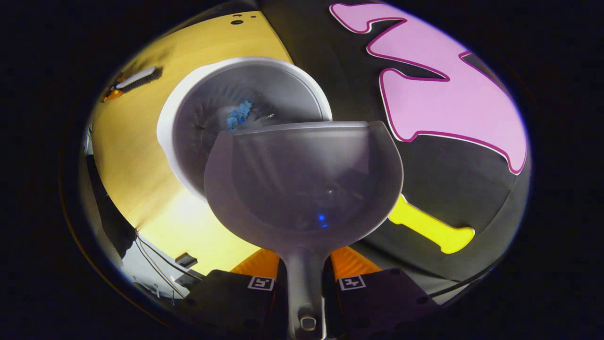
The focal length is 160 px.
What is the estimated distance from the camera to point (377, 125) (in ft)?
0.549

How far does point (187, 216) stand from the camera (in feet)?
1.110

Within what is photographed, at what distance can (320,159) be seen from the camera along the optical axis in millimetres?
173

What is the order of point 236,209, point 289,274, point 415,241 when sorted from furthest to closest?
point 415,241, point 236,209, point 289,274

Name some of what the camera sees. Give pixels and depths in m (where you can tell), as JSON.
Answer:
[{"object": "broom", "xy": [137, 79]}, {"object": "small box", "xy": [186, 259]}, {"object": "grey dustpan", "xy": [304, 184], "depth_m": 0.171}, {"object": "bin", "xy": [167, 123]}]

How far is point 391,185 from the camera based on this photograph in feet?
0.463

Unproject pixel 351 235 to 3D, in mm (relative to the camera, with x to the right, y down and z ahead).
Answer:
(44, 64, 123)

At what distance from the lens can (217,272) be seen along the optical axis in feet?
0.204

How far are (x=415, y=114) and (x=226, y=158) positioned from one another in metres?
0.292

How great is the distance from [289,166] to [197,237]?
0.465 meters

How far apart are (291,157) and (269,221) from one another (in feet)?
0.278

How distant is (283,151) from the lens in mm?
173

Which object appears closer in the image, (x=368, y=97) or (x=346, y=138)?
(x=346, y=138)

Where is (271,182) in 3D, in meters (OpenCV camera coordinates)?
(-0.037, 0.012, 0.171)

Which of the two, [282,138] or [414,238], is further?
[414,238]

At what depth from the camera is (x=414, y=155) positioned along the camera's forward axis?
0.746 ft

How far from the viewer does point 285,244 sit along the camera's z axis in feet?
0.391

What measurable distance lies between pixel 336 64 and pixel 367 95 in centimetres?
11.2
